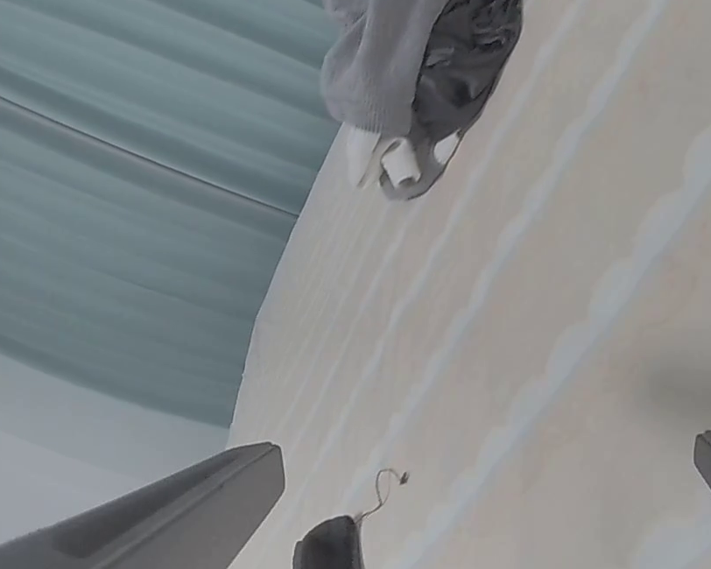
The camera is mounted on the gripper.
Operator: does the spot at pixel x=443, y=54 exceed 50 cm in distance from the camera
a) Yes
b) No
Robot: b) No
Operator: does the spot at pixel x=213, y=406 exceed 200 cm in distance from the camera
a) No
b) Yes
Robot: b) Yes
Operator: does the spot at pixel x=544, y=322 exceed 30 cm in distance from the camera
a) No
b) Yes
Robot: a) No
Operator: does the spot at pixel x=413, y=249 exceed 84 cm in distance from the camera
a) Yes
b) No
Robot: b) No
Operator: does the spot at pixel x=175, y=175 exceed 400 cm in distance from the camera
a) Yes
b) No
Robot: b) No
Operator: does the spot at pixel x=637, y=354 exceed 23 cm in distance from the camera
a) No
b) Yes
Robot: a) No
